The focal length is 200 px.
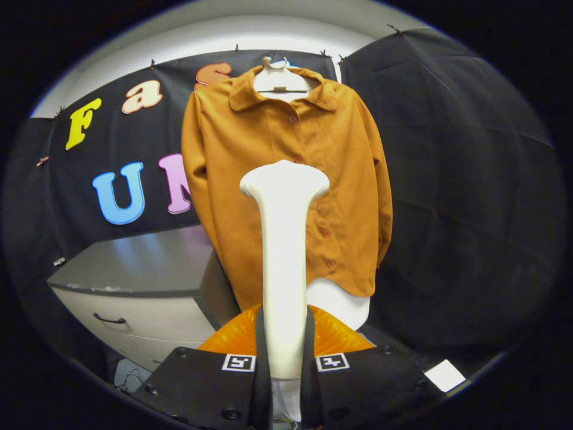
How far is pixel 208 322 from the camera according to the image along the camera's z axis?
0.785 feet

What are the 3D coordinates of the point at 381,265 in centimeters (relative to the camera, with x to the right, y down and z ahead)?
(48.2, 28.7, 87.4)

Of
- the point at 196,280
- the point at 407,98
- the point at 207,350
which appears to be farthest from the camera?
the point at 407,98

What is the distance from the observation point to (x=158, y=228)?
781mm

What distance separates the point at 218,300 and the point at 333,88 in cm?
54.0

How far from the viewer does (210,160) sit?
32.9cm

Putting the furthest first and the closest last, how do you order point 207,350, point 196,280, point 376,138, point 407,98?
1. point 407,98
2. point 376,138
3. point 196,280
4. point 207,350

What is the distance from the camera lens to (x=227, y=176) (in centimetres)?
34.2

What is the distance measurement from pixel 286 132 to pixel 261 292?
0.370 meters

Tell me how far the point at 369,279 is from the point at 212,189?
0.405 meters

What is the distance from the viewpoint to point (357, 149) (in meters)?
0.375

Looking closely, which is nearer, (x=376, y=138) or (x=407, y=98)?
(x=376, y=138)

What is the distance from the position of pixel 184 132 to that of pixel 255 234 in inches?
10.83

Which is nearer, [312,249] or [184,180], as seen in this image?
[312,249]

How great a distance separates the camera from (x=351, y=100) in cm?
35.6

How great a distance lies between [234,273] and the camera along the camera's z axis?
1.177 ft

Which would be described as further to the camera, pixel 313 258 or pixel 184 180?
pixel 184 180

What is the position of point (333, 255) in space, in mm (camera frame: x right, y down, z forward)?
(100, 98, 393)

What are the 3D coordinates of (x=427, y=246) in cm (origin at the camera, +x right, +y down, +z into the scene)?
(56.3, 13.7, 62.7)

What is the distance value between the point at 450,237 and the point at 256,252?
0.678 m

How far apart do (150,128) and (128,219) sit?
512 millimetres

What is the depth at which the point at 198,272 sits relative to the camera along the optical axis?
25.5 cm

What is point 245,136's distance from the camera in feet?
1.103
